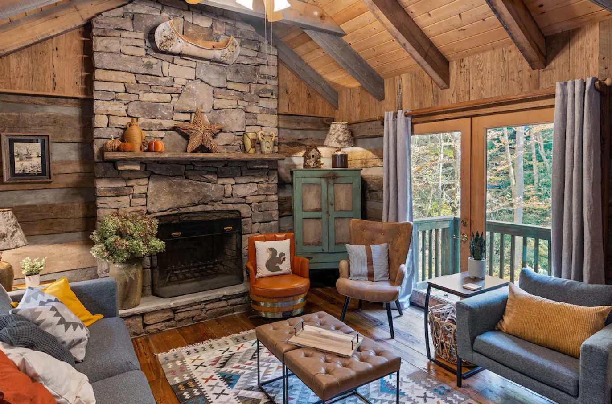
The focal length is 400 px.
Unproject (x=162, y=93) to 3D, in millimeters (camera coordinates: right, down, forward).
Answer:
(-1410, -1072, 3895)

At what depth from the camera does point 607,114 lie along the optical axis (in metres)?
2.84

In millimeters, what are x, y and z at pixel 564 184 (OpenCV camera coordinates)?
(1908, -129, 2996)

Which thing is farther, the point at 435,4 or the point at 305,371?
the point at 435,4

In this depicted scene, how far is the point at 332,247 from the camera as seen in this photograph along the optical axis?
15.7 ft

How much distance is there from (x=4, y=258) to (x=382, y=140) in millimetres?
3971

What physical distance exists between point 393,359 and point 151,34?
3.51m

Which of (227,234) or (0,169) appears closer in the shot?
(0,169)

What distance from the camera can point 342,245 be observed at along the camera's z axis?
15.9 feet

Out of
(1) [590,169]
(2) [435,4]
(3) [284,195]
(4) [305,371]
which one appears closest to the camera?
(4) [305,371]

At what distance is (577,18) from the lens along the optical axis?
2.88m

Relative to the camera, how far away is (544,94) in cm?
312

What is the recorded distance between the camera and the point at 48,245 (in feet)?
12.0

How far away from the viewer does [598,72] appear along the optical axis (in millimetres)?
2849

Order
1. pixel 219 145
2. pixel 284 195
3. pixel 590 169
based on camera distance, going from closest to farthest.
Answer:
pixel 590 169 → pixel 219 145 → pixel 284 195

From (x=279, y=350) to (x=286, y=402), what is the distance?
1.07ft

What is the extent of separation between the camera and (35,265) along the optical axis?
10.2ft

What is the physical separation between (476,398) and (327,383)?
1236 millimetres

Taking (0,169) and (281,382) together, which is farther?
(0,169)

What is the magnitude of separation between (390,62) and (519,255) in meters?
2.30

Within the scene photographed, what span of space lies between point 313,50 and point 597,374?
3.94 meters

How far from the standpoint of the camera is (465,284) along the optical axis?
3.08 m

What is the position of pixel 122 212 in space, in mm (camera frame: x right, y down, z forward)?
(-1730, 96, 3734)
